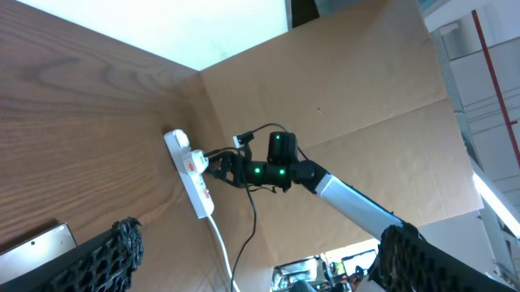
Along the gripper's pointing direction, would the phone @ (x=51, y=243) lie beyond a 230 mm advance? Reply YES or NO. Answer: NO
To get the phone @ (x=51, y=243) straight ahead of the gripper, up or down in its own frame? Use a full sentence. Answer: In the tool frame, the vertical direction toward the phone @ (x=51, y=243) is down.
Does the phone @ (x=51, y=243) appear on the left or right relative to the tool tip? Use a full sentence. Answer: Relative to my fingers, the phone @ (x=51, y=243) is on my left.
